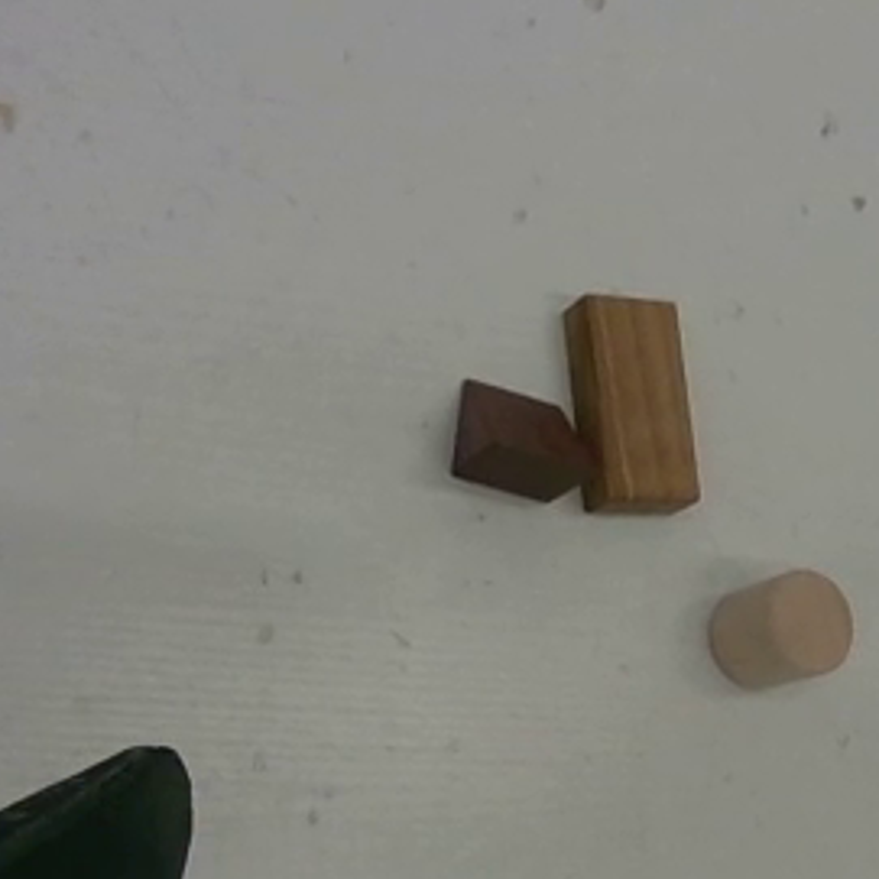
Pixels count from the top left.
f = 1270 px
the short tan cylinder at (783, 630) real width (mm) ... 28
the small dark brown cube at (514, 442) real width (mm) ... 26
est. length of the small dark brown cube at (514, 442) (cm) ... 3.7
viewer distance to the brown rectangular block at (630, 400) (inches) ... 13.7
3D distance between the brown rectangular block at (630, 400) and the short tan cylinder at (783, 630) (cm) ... 7.5
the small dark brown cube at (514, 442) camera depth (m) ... 0.323
